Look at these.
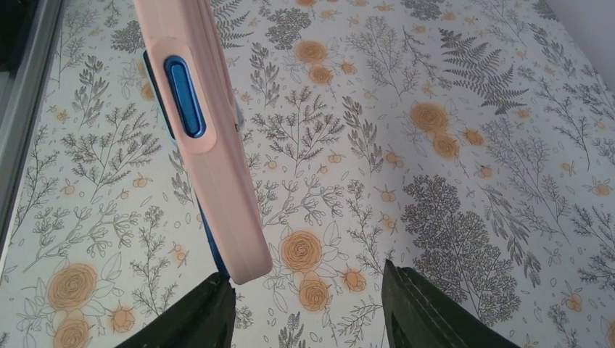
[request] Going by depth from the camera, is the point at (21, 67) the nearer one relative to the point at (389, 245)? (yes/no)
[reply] no
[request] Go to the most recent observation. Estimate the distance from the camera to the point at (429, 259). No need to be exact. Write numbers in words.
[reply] two hundred ninety-eight millimetres
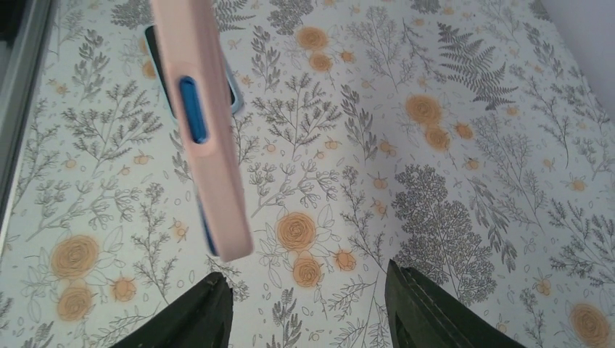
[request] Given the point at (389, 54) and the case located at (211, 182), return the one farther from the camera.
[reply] the point at (389, 54)
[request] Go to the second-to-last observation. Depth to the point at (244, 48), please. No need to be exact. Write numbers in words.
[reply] four hundred three millimetres
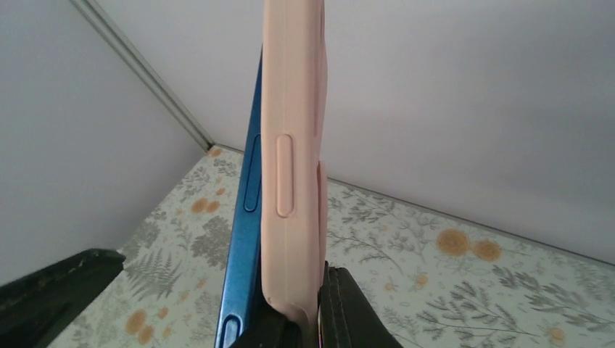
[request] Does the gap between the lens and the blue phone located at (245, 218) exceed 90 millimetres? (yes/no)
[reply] no
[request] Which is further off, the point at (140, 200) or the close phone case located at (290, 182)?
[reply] the point at (140, 200)
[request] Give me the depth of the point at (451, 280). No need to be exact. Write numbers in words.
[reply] three hundred eighty-one millimetres
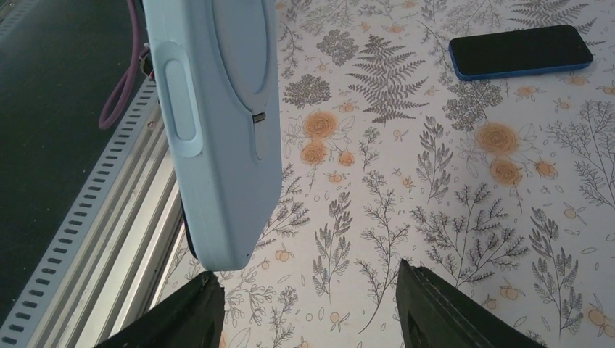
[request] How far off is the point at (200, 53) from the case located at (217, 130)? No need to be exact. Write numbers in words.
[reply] nineteen millimetres
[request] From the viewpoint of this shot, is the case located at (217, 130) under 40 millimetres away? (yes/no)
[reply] no
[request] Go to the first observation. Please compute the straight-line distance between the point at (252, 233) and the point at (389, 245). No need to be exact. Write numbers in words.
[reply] two hundred forty-six millimetres
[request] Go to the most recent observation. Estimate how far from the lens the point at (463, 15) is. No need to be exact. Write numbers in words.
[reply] four hundred thirty-one millimetres
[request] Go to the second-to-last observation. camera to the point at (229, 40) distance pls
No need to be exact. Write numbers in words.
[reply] four hundred seventeen millimetres
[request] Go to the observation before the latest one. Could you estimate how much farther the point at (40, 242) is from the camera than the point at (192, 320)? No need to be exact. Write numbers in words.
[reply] one hundred thirty-two millimetres
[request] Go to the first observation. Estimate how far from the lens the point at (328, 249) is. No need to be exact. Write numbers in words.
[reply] two hundred ninety-eight millimetres
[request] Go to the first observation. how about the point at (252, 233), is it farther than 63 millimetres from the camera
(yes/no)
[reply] yes
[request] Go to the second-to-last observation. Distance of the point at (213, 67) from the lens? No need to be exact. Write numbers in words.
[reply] five hundred six millimetres
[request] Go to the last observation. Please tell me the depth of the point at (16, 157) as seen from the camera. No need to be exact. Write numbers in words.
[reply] four hundred fifteen millimetres
